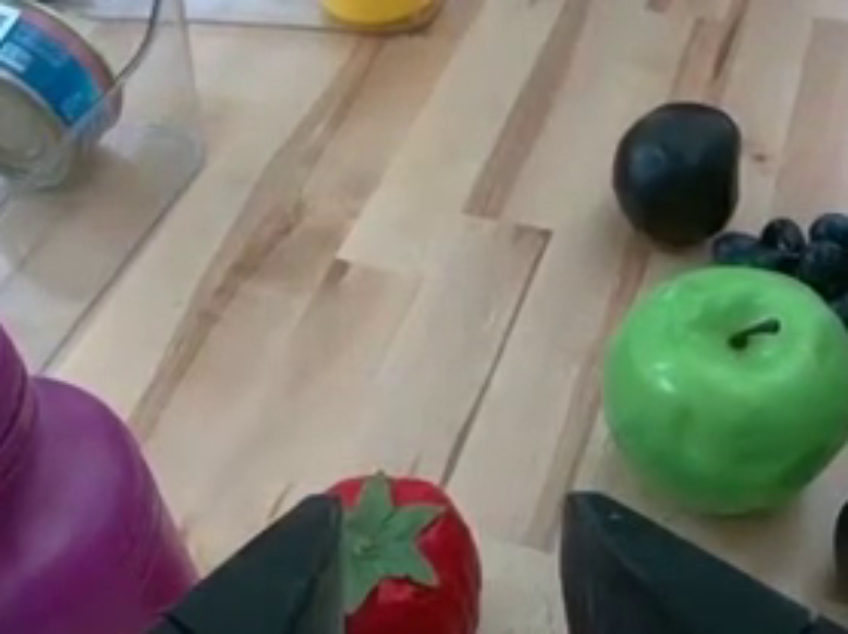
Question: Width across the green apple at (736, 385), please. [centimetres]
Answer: 8.0

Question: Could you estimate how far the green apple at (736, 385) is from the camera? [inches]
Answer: 11.6

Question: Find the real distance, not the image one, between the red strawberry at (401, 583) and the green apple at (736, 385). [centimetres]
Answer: 11.7

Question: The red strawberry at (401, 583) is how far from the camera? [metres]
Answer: 0.273

